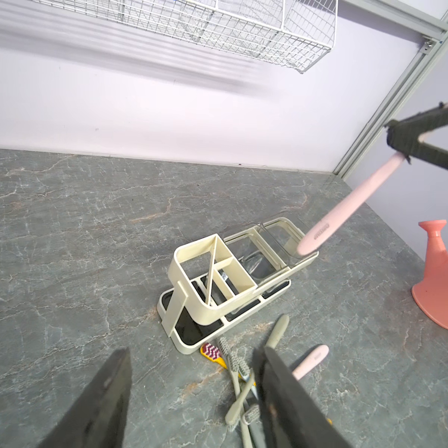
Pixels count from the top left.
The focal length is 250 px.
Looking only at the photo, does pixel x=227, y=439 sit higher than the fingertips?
no
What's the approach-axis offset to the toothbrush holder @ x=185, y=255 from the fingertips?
0.195 meters
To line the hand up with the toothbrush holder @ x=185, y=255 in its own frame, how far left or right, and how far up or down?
left by 0.003 meters, down by 0.087 meters
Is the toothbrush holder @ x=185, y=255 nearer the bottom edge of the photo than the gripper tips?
no
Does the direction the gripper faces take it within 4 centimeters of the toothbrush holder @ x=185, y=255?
no
